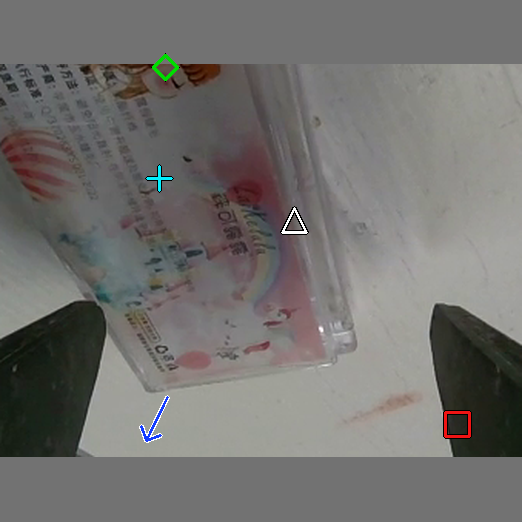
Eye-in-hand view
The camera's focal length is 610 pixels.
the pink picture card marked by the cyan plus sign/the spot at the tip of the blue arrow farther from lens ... the spot at the tip of the blue arrow
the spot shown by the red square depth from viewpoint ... 12 centimetres
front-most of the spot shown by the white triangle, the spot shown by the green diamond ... the spot shown by the green diamond
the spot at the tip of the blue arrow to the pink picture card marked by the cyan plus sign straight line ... 13 centimetres
